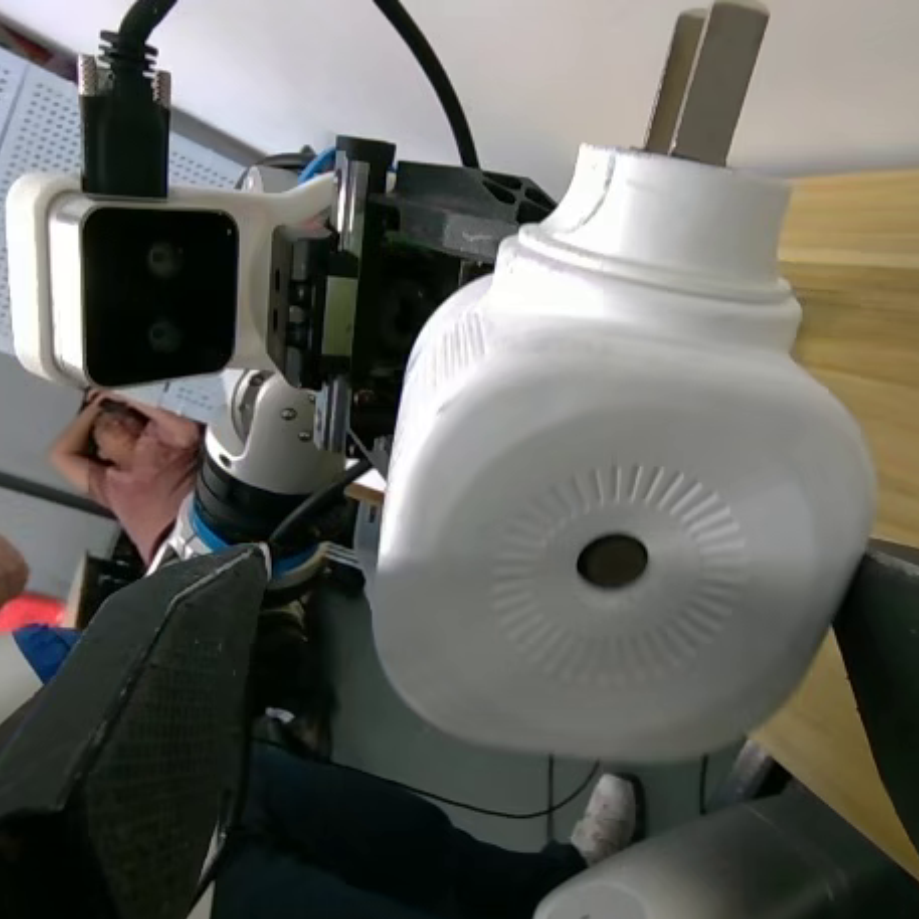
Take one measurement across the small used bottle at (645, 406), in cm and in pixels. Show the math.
Physical size ≈ 7.2 cm
Edge pixels: (585, 755), (689, 161)
Size in pixels = √((689 - 585)² + (755 - 161)²) = 603 px
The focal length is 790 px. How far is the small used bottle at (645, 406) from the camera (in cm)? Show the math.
Depth = focal length · physical size / size in pixels = 790 · 7.2 / 603 = 9.4 cm
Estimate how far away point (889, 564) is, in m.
0.085
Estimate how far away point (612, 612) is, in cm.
9.2
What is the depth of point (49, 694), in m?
0.067
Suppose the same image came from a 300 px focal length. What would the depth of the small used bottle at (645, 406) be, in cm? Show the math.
Depth = focal length · physical size / size in pixels = 300 · 7.2 / 603 = 3.6 cm
